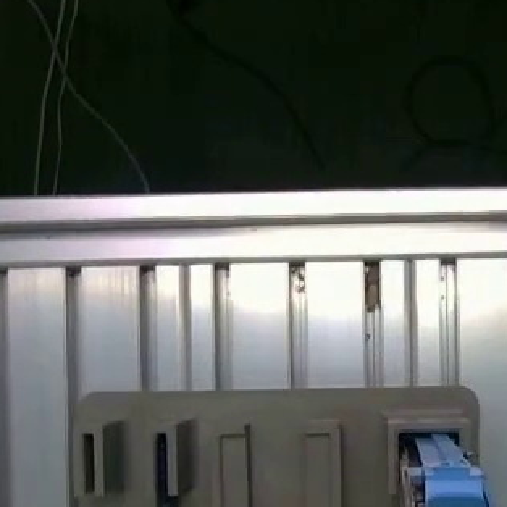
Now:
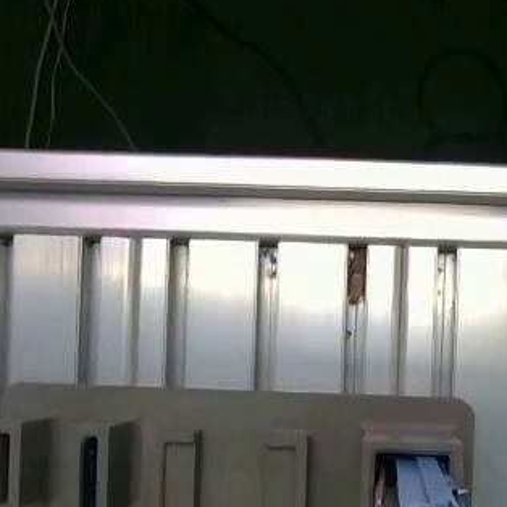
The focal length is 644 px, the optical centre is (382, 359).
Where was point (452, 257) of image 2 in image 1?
[452, 267]
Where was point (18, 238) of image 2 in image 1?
[85, 270]
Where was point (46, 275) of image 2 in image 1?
[110, 300]
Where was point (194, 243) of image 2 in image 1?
[233, 266]
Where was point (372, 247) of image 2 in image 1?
[384, 262]
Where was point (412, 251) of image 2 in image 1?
[418, 263]
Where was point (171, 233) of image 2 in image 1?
[214, 259]
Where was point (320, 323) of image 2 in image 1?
[343, 329]
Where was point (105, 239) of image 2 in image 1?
[158, 267]
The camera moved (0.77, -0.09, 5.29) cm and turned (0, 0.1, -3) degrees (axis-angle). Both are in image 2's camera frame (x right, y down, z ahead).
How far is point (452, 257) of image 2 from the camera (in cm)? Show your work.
In image 1: (452, 267)
Lens distortion: small
Without the rotation = (452, 267) rotated by (0, -0.1, 3) degrees = (456, 271)
Parallax in y = 271 - 257 = 14 px
Pixels from centre = 271 - 359 = -88 px
Depth = (focal length * move down - pixels from centre * move ahead) / parallax = (644 * (-0.09) - (-88) * 5.29) / 14 = (-57.96 - (-465.52)) / 14 = 407.56 / 14 = 29.1 cm
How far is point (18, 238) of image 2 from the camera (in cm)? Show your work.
In image 1: (85, 270)
Lens distortion: small
Without the rotation = (85, 270) rotated by (0, -0.1, 3) degrees = (89, 254)
Parallax in x = 89 - 18 = 71 px
Pixels from centre = 89 - 382 = -293 px
Depth = (focal length * move right - pixels from centre * move ahead) / parallax = (644 * 0.77 - (-293) * 5.29) / 71 = (495.88 - (-1549.97)) / 71 = 2045.85 / 71 = 28.8 cm
